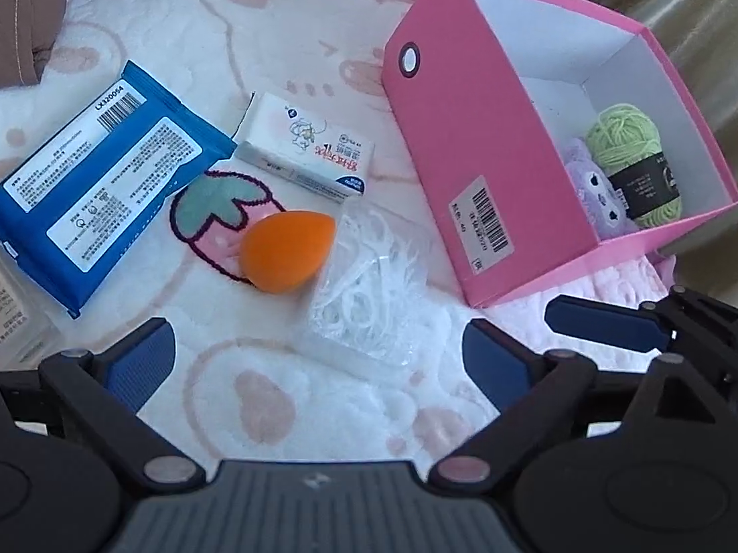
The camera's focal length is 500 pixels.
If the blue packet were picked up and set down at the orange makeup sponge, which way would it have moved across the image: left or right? right
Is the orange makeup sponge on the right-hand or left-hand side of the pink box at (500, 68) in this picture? left
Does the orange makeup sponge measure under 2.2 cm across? no
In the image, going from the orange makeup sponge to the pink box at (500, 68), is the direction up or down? up
